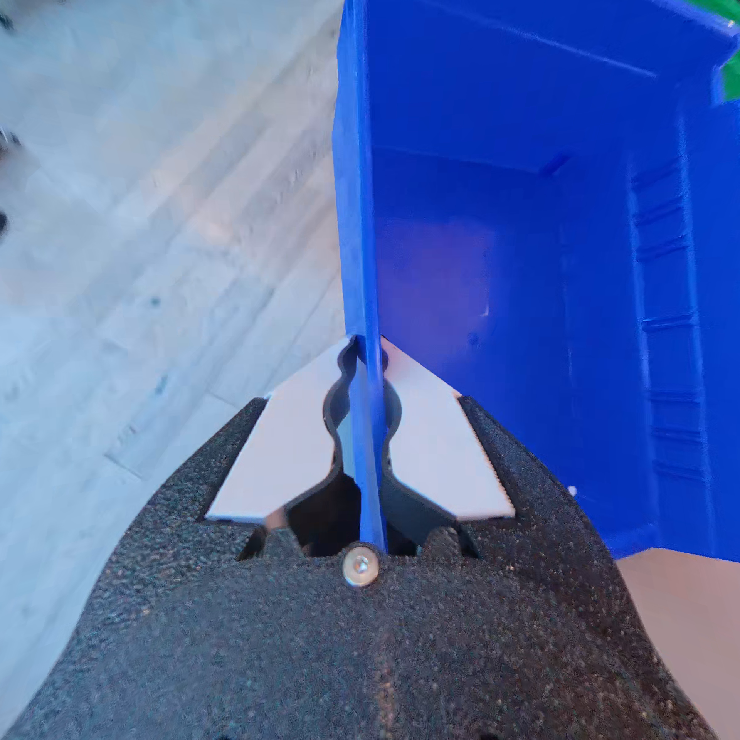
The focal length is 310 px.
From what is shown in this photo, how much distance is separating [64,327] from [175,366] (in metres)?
0.45

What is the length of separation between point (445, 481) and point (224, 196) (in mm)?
1548

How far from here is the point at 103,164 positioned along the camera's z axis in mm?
1361

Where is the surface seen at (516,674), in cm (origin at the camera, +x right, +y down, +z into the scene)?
(1.9, 4.0, 4.1)

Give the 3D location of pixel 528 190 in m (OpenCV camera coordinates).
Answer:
(0.119, -0.135, 0.233)

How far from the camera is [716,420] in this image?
0.574 ft

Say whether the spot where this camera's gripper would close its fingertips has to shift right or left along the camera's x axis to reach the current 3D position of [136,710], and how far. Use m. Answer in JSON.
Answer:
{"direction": "left", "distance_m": 0.029}

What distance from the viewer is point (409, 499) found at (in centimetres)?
6.9

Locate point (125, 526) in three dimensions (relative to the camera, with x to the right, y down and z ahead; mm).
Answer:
(-683, 437, 869)

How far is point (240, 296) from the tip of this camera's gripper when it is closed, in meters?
1.10

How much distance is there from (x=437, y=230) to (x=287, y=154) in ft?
4.84

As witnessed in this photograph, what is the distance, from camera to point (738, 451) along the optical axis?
168 mm

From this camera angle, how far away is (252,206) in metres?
1.26

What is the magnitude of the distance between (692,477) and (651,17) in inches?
9.66

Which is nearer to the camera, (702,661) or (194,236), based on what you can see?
(702,661)

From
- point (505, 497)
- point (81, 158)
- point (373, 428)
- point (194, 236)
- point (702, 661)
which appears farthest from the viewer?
point (81, 158)

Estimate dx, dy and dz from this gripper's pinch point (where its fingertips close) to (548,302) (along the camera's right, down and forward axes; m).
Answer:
(0.136, -0.037, 0.084)

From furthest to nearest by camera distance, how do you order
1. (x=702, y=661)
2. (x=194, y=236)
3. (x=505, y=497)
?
(x=194, y=236) → (x=702, y=661) → (x=505, y=497)

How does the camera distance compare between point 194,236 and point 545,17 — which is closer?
point 545,17

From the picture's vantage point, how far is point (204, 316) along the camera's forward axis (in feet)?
3.58

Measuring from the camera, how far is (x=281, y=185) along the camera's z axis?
1.29 meters

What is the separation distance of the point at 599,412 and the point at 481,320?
11.0cm

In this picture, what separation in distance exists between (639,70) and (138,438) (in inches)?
48.06

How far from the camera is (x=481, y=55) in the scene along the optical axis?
16.1 cm

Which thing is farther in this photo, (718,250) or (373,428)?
(718,250)

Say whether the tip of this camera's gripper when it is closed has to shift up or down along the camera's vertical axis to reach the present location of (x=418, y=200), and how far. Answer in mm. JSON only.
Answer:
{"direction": "up", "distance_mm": 99}

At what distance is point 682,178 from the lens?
0.589ft
